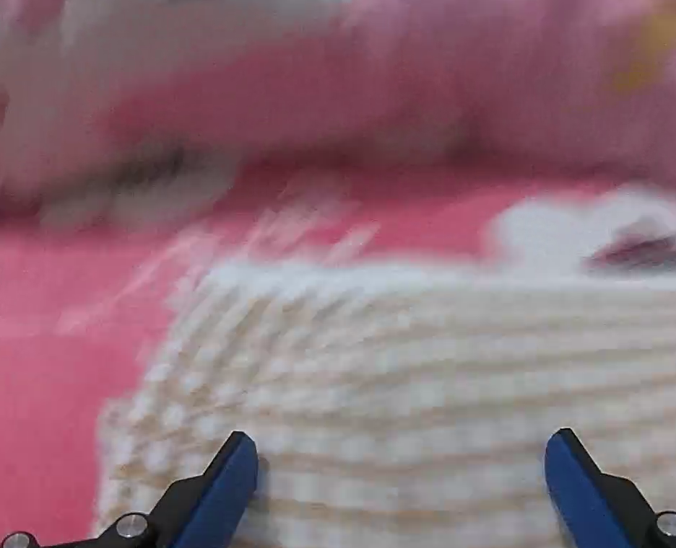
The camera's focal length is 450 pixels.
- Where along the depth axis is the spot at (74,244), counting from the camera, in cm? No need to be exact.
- ~32 centimeters
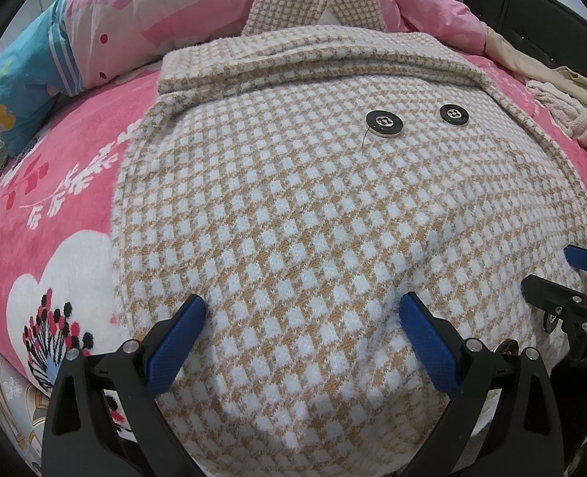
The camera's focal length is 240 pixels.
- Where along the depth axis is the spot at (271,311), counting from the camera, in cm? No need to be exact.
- ~10 centimeters
